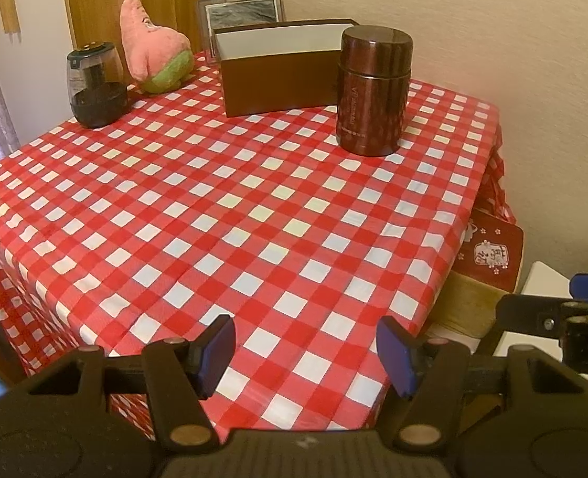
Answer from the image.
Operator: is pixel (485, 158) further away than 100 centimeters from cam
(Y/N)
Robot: N
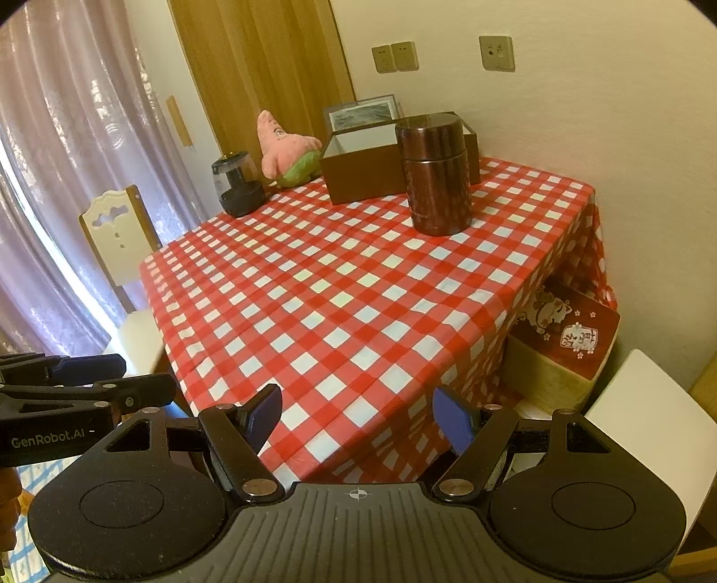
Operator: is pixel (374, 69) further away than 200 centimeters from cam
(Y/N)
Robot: N
